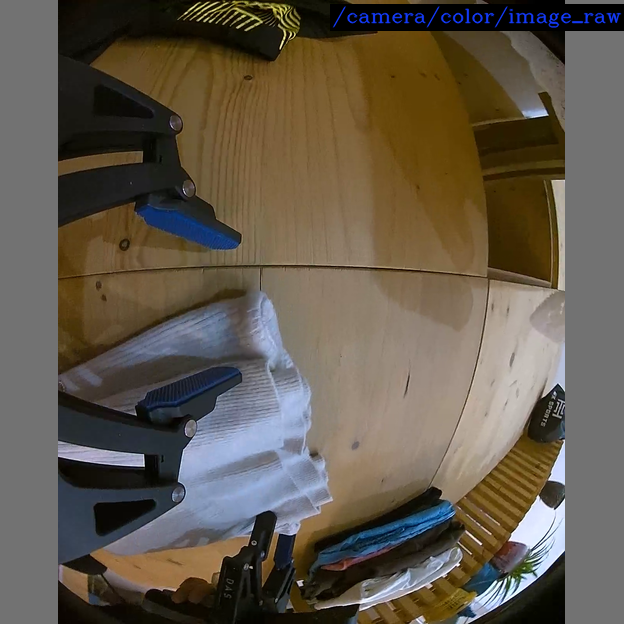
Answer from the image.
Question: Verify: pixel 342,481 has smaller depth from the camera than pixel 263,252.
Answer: No.

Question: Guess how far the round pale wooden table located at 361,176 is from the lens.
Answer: 0.149 metres.

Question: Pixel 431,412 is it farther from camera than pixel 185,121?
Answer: Yes.

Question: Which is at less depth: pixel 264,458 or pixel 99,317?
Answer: Pixel 99,317.

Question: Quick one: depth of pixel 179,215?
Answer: 0.072 metres.

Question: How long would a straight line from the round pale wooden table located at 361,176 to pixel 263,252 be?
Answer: 0.090 metres.

